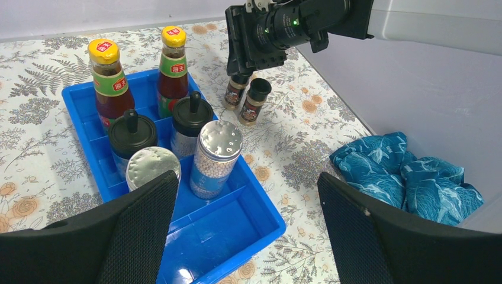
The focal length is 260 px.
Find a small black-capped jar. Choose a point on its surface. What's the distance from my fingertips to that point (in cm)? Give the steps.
Where the fingertips would meet: at (248, 176), depth ~ 14.9 cm
Small black-capped jar: at (133, 129), depth ~ 33.0 cm
Ahead = object depth - fingertip depth = 33.0 - 14.9 = 18.1 cm
Right of the fingertips ~ -15.2 cm
Down from the fingertips ~ -3.8 cm
Total distance = sqrt(ahead**2 + right**2 + down**2) = sqrt(18.1**2 + (-15.2)**2 + (-3.8)**2) = 23.9 cm
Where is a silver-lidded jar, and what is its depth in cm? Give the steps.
Pixel: (220, 136)
Edges: (194, 155), (235, 164)
Size in the image = sqrt((235 - 194)**2 + (164 - 155)**2) = 42 px
True size ~ 5.4 cm
Distance from the camera = focal length * true size / size in the image = 260 * 5.4 / 42 = 33.4 cm
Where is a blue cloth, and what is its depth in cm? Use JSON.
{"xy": [419, 184], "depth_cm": 48.3}
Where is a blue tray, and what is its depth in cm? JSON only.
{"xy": [224, 228], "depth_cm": 41.6}
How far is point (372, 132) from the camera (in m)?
0.673
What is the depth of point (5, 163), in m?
0.381
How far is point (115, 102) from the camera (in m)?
0.350
